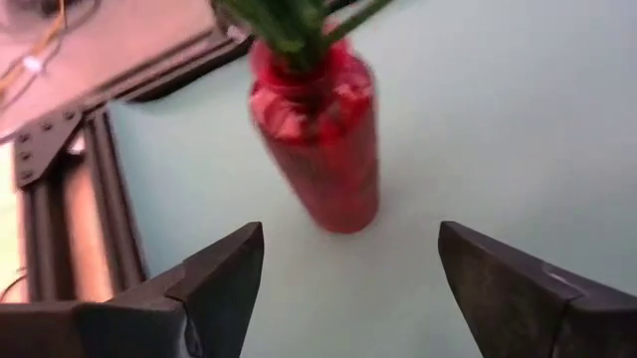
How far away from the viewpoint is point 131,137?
0.274 meters

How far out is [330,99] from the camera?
0.113 metres

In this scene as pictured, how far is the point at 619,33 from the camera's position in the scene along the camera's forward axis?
0.847ft

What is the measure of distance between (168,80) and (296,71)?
0.751 feet

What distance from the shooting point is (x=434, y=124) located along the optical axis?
0.246 m

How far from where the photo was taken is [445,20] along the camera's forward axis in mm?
292

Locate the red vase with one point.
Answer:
(318,140)

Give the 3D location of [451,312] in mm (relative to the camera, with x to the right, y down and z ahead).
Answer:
(75, 76, 185)

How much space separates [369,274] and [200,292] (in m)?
0.152

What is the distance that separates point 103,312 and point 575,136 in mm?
283

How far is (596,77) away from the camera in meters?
0.245

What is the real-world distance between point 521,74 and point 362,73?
20.3 centimetres

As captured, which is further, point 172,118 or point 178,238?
point 172,118

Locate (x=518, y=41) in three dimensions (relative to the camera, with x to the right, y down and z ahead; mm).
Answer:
(166, -119, 270)

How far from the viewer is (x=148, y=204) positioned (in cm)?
24.0

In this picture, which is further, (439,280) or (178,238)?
(178,238)

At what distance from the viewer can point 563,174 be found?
215 millimetres

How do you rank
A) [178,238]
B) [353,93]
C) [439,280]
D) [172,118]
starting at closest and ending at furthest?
[353,93], [439,280], [178,238], [172,118]
